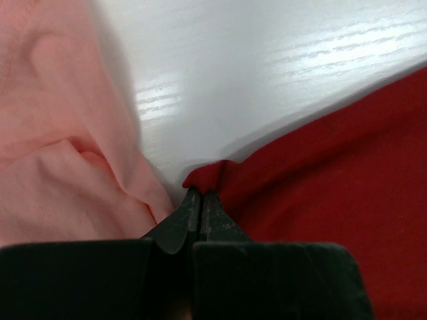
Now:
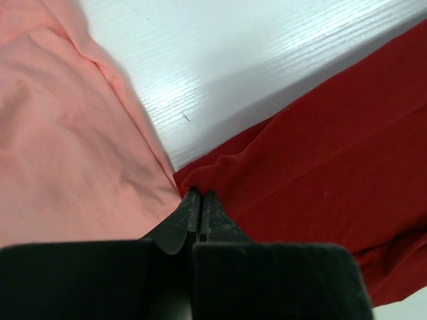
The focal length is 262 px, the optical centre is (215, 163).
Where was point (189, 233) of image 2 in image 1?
on the gripper
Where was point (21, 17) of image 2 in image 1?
[28, 121]
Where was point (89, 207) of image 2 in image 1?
out of view
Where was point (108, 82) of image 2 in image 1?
hidden
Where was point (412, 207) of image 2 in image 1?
out of view
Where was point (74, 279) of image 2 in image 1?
on the gripper
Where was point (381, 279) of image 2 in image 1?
out of view
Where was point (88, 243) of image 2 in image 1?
on the gripper
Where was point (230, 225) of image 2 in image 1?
on the gripper
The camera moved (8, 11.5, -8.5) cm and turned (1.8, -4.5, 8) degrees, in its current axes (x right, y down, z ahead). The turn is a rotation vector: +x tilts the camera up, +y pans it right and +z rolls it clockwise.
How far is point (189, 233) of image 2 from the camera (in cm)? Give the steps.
Match in image 1: it moves with the camera, so can't triangulate
Depth ≈ 8.3 cm
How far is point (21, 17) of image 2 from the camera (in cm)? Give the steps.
Match in image 1: (28, 121)
Lens distortion: small
Without the rotation = (28, 121) rotated by (-1.8, 4.5, -8) degrees = (55, 155)
Shift in y = 155 − 17 = 138 px
Pixels from centre = 155 − 163 = -8 px
Depth = (focal length × move down − pixels from centre × move ahead) / shift = (262 × 11.5 − (-8) × (-8.5)) / 138 = (3013 − 68) / 138 = 2945 / 138 = 21.3 cm
